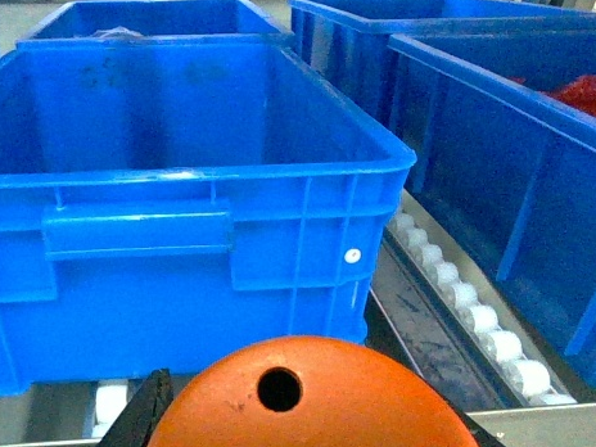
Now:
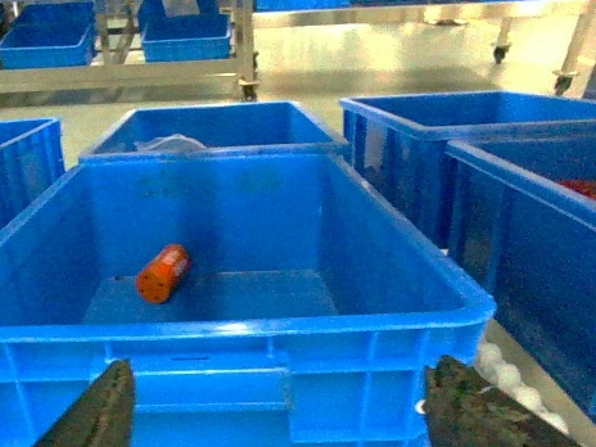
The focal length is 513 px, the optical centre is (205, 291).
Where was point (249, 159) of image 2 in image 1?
[195, 48]
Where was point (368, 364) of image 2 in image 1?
[302, 210]
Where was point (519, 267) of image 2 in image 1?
[448, 155]
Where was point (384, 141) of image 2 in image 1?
[330, 39]
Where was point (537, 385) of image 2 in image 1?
[456, 262]
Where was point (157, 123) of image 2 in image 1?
[98, 18]
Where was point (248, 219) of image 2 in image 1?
[194, 111]
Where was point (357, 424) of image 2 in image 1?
[293, 271]
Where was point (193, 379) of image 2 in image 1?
[141, 223]
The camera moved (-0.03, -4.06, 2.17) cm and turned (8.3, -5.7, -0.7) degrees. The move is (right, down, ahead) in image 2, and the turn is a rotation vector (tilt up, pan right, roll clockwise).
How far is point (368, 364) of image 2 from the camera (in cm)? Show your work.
Match in image 1: (302, 210)
Lens distortion: small
Without the rotation = (302, 210) rotated by (-8.3, 5.7, 0.7) degrees = (355, 286)
Parallax in y = 286 - 364 = -78 px
Pixels from centre = 286 - 291 = -5 px
Depth = (focal length × move down - pixels from centre × move ahead) / parallax = (513 × (-4.06) - (-5) × 2.17) / (-78) = (-2082.78 - (-10.85)) / (-78) = -2071.93 / (-78) = 26.6 cm
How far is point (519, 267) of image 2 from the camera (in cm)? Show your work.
Match in image 1: (448, 155)
Lens distortion: small
Without the rotation = (448, 155) rotated by (-8.3, 5.7, 0.7) degrees = (507, 230)
Parallax in y = 230 - 267 = -37 px
Pixels from centre = 230 - 291 = -61 px
Depth = (focal length × move down - pixels from centre × move ahead) / parallax = (513 × (-4.06) - (-61) × 2.17) / (-37) = (-2082.78 - (-132.37)) / (-37) = -1950.41 / (-37) = 52.7 cm
